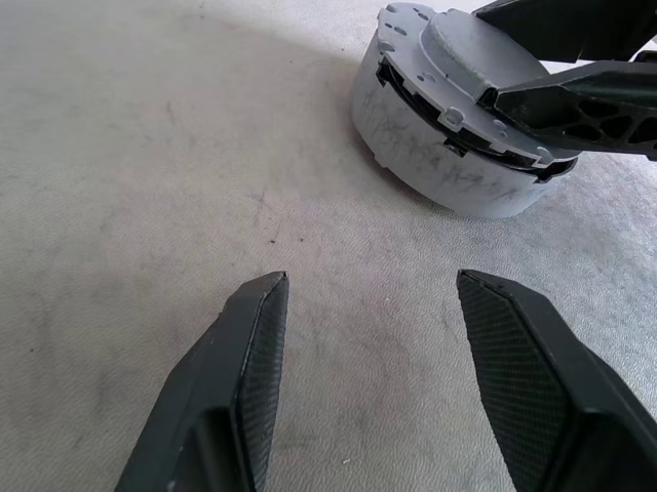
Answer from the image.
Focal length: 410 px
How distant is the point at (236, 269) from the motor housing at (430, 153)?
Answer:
Roughly 7.3 cm
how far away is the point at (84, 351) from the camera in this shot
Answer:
Roughly 8.2 cm
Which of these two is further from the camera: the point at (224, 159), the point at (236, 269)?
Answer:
The point at (224, 159)
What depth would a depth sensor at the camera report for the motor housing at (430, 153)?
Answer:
Roughly 13.2 cm
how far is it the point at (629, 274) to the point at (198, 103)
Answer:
Roughly 17.5 cm
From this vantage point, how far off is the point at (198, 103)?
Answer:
Roughly 13.9 cm
